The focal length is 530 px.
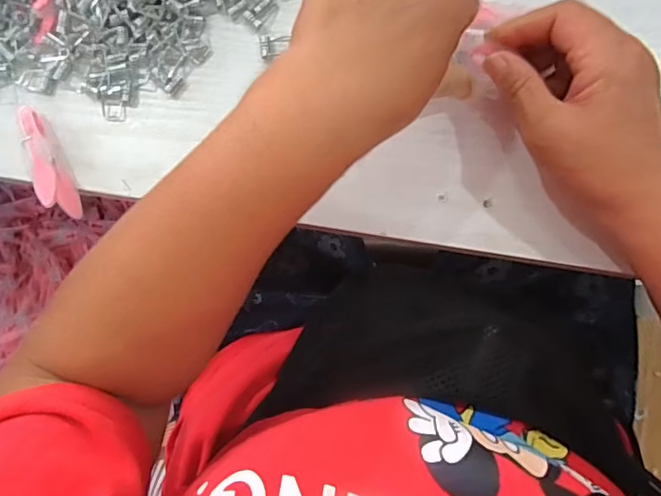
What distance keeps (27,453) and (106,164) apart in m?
0.197

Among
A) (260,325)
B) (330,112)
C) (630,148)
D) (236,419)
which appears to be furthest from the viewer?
(260,325)

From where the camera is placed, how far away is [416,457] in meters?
0.251

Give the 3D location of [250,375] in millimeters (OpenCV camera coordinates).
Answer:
(-63, 99, 404)

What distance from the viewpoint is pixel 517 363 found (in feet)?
1.103

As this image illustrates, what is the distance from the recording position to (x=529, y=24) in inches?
11.53

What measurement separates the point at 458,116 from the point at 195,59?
0.175 metres

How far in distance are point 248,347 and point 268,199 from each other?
0.711ft

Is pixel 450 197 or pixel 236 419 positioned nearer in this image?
pixel 450 197

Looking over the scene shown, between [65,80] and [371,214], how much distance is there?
22.7cm

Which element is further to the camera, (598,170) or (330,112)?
(598,170)

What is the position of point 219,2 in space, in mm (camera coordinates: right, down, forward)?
(-74, -162, 345)

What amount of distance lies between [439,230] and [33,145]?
26.4 centimetres

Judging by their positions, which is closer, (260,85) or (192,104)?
(260,85)

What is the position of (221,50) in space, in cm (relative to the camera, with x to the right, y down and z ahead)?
(-7.4, -13.2, 34.8)

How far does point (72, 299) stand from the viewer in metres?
0.252

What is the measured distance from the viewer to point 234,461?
23.9 centimetres

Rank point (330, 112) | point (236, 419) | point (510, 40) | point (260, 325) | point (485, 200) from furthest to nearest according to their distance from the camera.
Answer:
1. point (260, 325)
2. point (236, 419)
3. point (485, 200)
4. point (510, 40)
5. point (330, 112)

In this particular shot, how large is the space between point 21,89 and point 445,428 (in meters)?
0.346

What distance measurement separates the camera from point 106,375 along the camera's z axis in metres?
0.249

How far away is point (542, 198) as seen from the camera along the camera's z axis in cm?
33.2

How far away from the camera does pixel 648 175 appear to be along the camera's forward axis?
272 millimetres

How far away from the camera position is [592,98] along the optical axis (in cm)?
27.1
